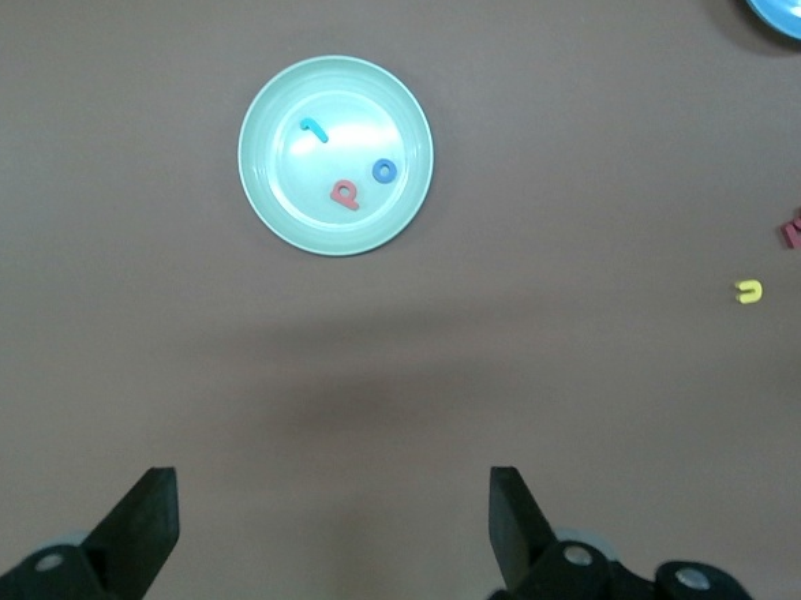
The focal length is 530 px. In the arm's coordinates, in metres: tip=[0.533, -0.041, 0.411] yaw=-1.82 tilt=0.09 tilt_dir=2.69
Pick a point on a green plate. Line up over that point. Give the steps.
Green plate: pixel (335, 153)
Spot straight below the gripper: (366, 267)
Gap right in the image ≈ -0.031 m
Gap up in the image ≈ 0.121 m
Image right, in the arm's axes = (cos(yaw), sin(yaw)) = (cos(-1.82), sin(-1.82)) = (-0.247, -0.969)
Image up, in the arm's axes = (-sin(yaw), cos(yaw)) = (0.969, -0.247)
Move = gap right × image right + gap up × image up = -0.031 × (-0.247, -0.969) + 0.121 × (0.969, -0.247) = (0.125, 0.000) m
New position = tip + move = (0.533, -0.041) + (0.125, 0.000) = (0.658, -0.041) m
Distance to move = √(0.125² + 0.000²) = 0.125 m
Lined up already (within 0.02 m)? 0.125 ≥ 0.02, so no
